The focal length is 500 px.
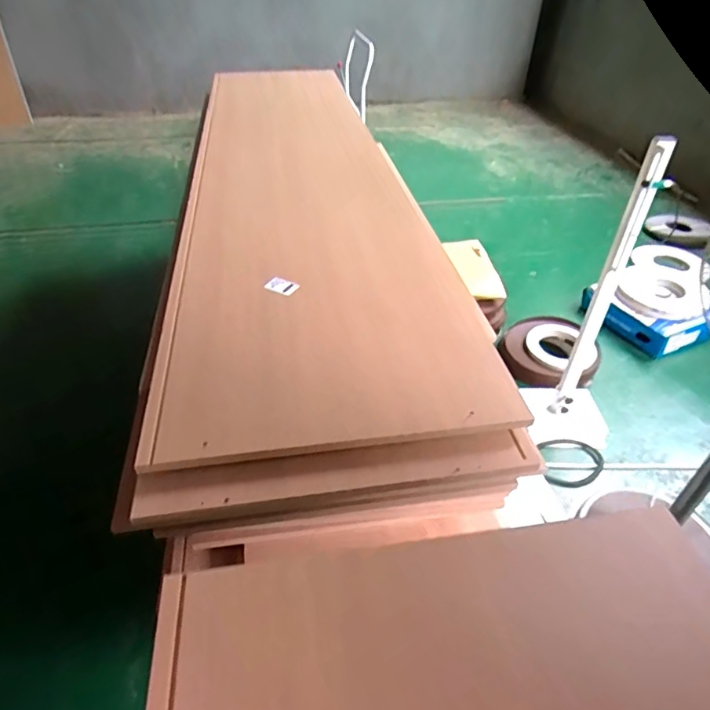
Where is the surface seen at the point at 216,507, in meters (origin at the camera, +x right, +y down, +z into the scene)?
(-0.182, 0.200, 0.659)

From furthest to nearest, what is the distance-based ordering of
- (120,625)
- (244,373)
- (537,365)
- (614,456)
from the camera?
(537,365)
(614,456)
(120,625)
(244,373)

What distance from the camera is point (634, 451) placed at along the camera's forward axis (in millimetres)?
1887

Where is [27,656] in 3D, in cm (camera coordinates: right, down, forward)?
(-88.1, 81.0, 135.0)

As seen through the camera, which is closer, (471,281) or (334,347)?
(334,347)

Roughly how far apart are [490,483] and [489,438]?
0.08 meters

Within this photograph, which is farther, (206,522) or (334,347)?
(334,347)

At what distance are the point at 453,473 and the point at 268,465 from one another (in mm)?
257

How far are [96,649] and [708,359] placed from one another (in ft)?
8.38

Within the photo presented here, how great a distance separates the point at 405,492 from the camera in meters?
0.74

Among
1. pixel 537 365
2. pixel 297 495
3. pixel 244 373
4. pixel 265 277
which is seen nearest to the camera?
pixel 297 495

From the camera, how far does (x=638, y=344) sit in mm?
2397

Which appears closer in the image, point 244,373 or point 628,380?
point 244,373

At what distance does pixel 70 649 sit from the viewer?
1354 mm

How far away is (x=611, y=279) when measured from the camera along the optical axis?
164.3 centimetres

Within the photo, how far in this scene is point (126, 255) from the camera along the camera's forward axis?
2.40 meters

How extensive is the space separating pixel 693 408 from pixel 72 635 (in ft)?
7.70

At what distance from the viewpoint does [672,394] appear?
2164mm

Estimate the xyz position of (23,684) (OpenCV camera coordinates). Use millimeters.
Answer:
(-866, 861, 1312)

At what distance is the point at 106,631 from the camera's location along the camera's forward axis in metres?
1.37

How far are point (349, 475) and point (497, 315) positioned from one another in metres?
1.84

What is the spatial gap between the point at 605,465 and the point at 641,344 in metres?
0.85

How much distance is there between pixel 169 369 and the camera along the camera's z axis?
80.8 centimetres
